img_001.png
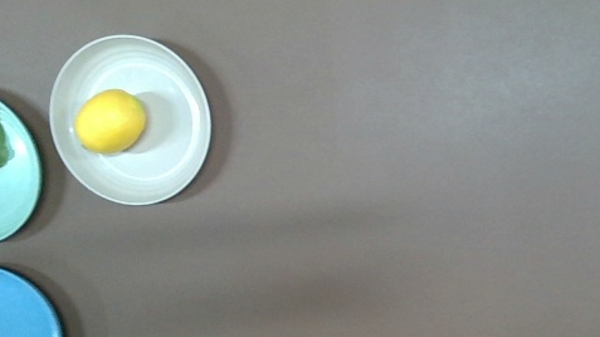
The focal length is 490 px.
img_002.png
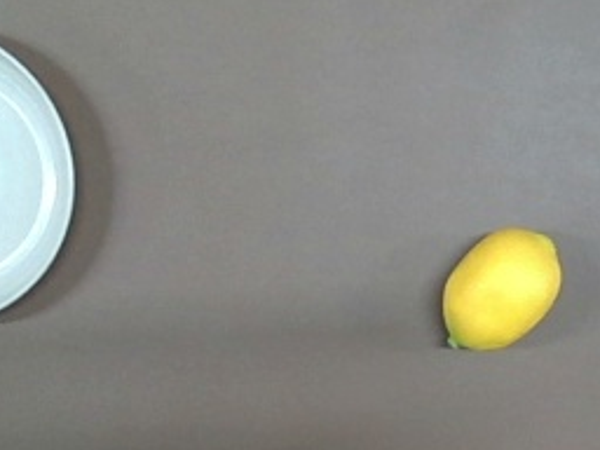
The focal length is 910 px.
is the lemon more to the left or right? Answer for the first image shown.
left
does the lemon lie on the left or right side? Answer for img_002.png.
right
